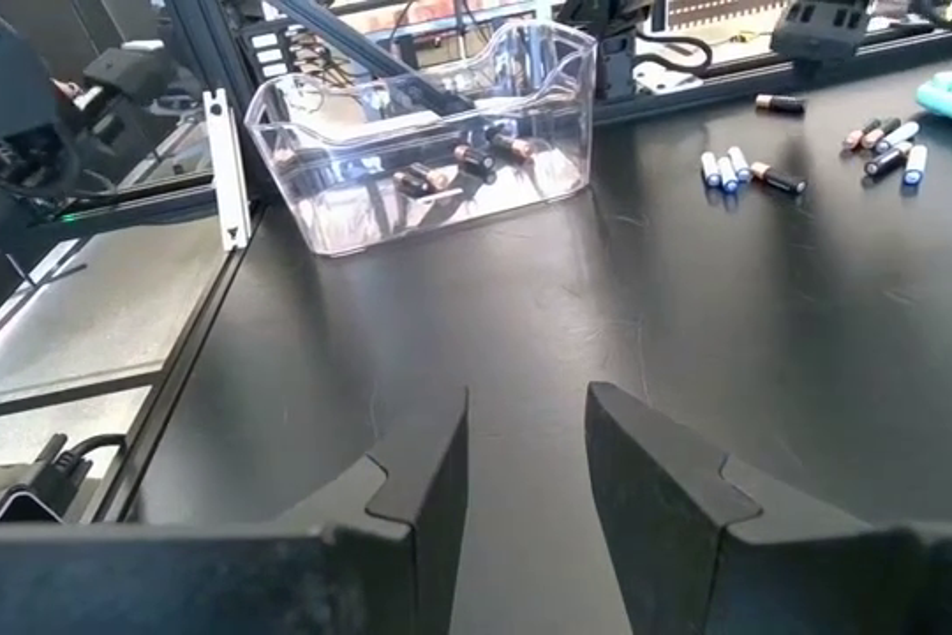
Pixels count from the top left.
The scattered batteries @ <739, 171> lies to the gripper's right.
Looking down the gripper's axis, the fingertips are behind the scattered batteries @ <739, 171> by 13.0 inches.
